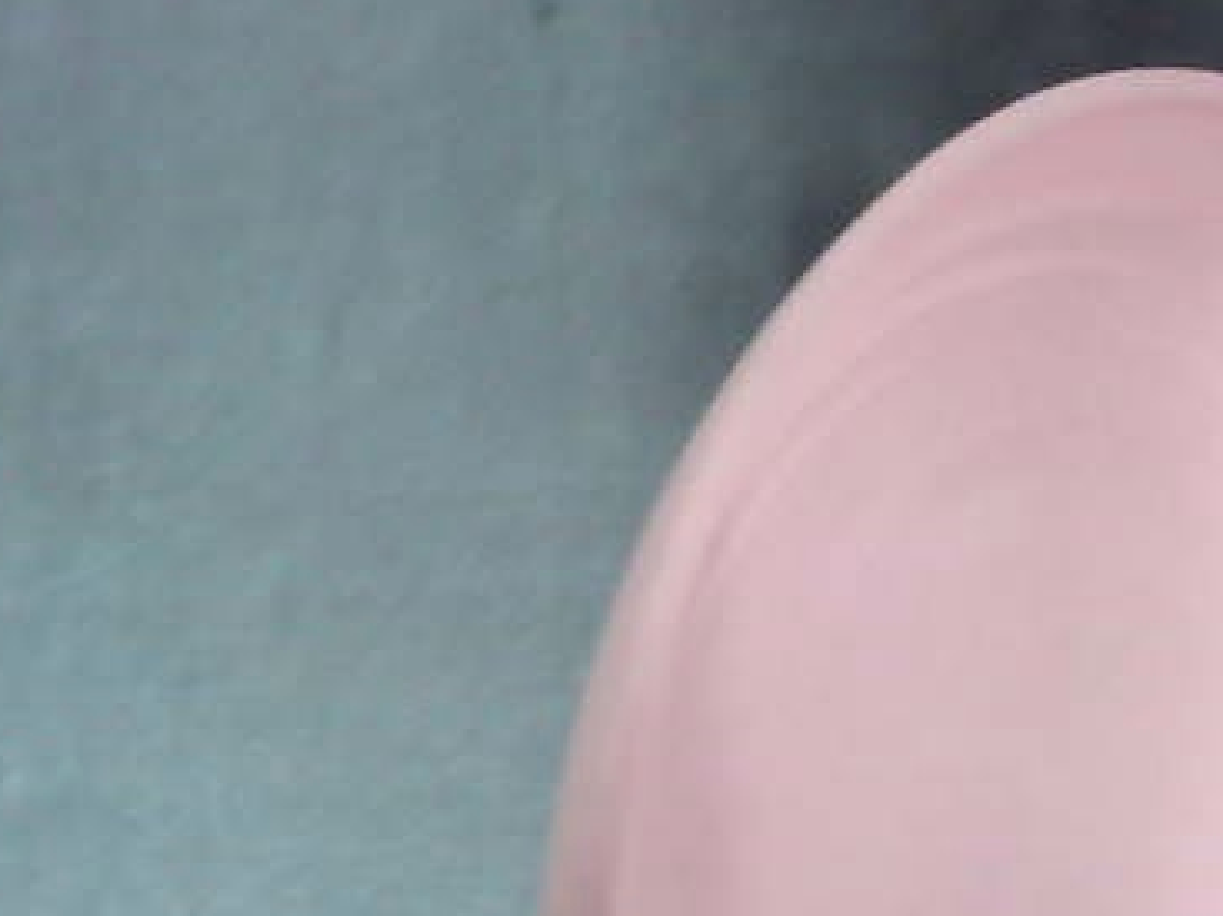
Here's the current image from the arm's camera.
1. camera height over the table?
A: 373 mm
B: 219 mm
A: 373 mm
